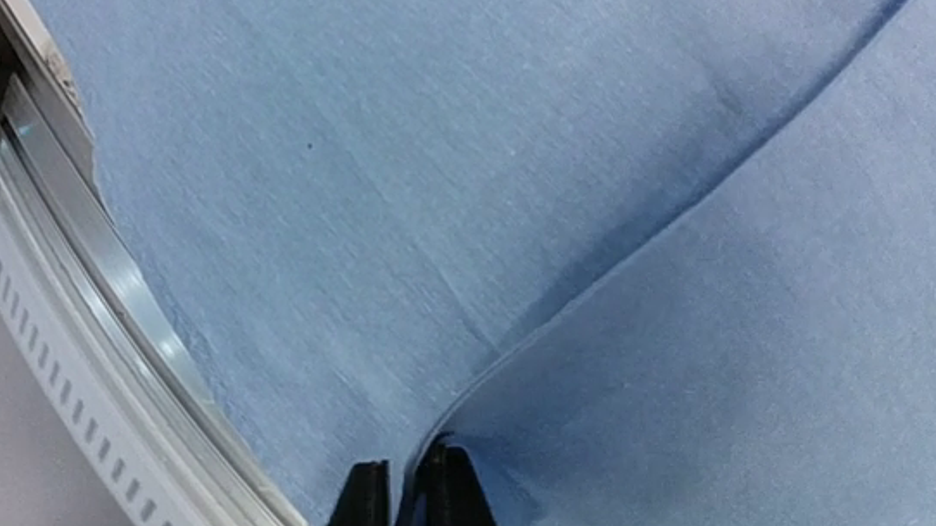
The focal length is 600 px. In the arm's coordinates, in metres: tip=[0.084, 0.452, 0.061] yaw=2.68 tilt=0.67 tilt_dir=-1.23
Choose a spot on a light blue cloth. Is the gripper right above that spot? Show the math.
Light blue cloth: at (411, 42)
Where the gripper would land: (475, 410)
Offset right in the image ≈ -0.017 m
Offset up in the image ≈ 0.085 m
Image right, in the arm's axes = (cos(yaw), sin(yaw)) = (cos(2.68), sin(2.68)) = (-0.895, 0.445)
Image up, in the arm's axes = (-sin(yaw), cos(yaw)) = (-0.445, -0.895)
Move = offset right · image right + offset up · image up = -0.017 · (-0.895, 0.445) + 0.085 · (-0.445, -0.895) = (-0.023, -0.084) m
New position = tip + move = (0.084, 0.452) + (-0.023, -0.084) = (0.061, 0.368) m
Length of the move = √((-0.023)² + (-0.084)²) = 0.087 m
Lined up (within 0.02 m)? 0.087 ≥ 0.02, so no
